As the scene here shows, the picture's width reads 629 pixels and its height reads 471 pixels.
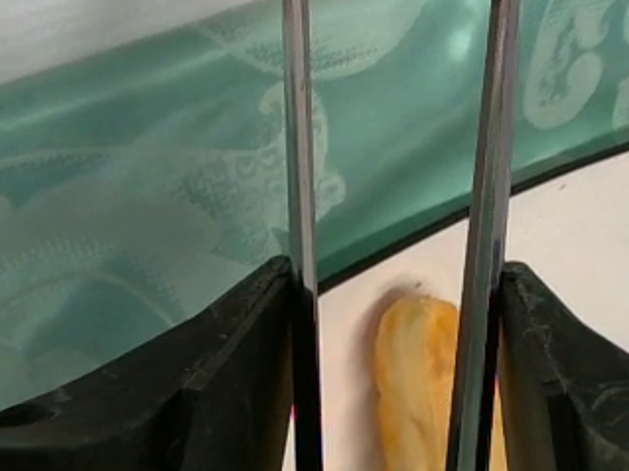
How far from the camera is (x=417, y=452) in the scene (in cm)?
26.7

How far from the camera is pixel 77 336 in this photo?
24.4 centimetres

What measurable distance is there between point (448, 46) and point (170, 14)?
93 mm

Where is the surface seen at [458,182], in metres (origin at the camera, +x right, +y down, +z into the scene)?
(0.054, -0.020, 0.287)

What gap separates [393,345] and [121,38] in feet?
0.43

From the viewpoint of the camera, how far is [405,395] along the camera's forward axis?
26.5 cm

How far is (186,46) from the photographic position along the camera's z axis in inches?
8.76

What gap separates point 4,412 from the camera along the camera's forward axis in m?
0.09

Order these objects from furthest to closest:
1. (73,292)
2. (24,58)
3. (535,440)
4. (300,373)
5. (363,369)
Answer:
1. (363,369)
2. (73,292)
3. (24,58)
4. (300,373)
5. (535,440)

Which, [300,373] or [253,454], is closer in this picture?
[253,454]

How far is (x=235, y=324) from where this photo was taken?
0.11m

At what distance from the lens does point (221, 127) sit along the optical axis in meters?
0.24

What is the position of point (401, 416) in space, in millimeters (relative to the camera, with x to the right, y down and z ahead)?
(30, 62, 268)

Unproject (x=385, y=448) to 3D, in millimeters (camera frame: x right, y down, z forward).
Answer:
(26, 76, 280)

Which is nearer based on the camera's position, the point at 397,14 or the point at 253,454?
the point at 253,454

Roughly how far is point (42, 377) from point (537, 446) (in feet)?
0.60

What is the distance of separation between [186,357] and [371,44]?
0.17 meters

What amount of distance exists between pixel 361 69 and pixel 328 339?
9.2 centimetres

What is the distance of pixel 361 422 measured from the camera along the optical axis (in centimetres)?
29.7

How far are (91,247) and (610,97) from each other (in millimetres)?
209

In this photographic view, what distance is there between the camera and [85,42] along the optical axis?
216 mm

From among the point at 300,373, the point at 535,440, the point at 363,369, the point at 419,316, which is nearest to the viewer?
the point at 535,440

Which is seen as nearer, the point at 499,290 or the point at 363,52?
the point at 499,290
